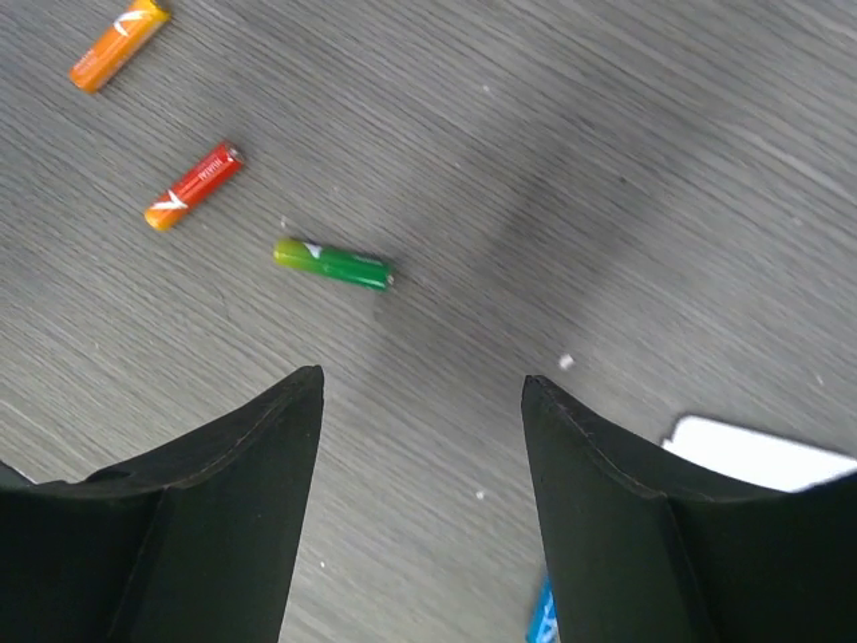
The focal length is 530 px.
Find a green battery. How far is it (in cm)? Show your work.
Location: (338, 264)
Endpoints: (274, 248), (393, 277)
Apparent size = √((393 − 274)² + (277 − 248)²) = 122 px
Actual size ≈ 4.4 cm
Distance = focal length × actual size ÷ apparent size = 530 × 4.4 ÷ 122 = 19.1 cm
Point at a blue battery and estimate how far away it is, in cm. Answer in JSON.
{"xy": [542, 612], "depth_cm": 20.3}
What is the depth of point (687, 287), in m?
0.172
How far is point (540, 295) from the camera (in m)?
0.181
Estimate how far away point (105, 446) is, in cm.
23.0
